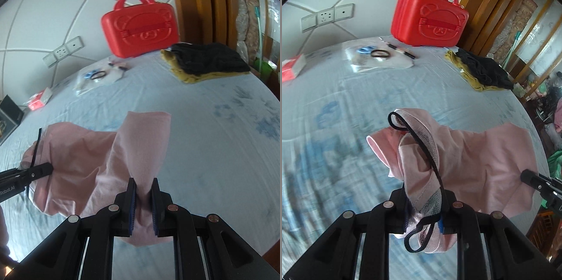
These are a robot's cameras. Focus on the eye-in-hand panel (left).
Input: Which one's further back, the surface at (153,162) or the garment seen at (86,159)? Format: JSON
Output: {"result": "garment seen at (86,159)"}
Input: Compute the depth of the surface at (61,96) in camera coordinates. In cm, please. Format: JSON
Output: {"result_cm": 44.9}
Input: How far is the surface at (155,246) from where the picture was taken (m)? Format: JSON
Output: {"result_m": 0.139}
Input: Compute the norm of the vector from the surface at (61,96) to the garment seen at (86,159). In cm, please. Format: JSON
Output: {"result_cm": 44.1}
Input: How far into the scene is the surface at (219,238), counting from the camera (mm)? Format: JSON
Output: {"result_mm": 42}
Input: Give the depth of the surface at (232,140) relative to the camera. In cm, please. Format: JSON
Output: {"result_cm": 19.4}
